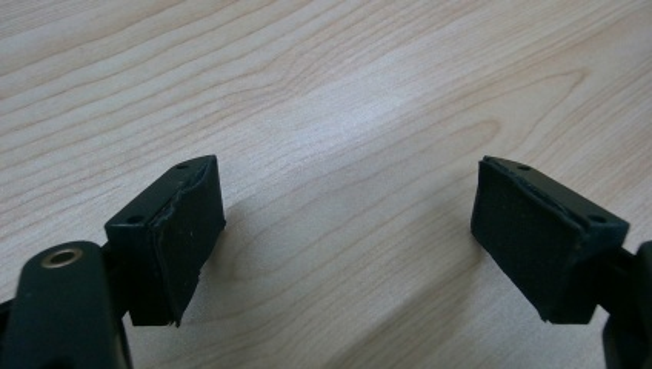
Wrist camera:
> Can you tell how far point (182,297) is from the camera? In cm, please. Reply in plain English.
Relative to the camera, point (182,297) sits at a depth of 7.1 cm.
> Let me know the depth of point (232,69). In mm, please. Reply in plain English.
From the viewpoint of this photo, point (232,69) is 128 mm away.
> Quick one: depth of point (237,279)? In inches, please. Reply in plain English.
Point (237,279) is at a depth of 3.8 in.
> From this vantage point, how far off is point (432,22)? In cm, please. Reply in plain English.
The z-distance from the camera to point (432,22) is 14.3 cm.
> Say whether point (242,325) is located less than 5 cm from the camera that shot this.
no
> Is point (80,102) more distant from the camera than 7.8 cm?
yes
